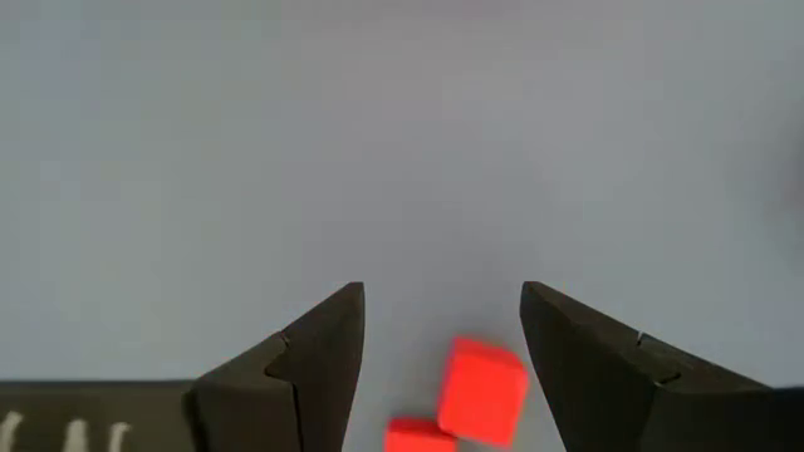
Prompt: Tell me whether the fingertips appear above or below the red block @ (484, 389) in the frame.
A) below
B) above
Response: B

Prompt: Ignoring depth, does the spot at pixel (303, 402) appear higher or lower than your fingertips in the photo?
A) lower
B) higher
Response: A

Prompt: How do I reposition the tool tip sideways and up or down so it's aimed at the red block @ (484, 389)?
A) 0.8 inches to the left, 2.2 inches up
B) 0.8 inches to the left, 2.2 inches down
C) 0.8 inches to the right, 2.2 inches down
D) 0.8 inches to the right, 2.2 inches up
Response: C

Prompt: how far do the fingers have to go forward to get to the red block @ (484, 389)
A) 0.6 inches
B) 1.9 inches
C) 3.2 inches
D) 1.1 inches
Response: D

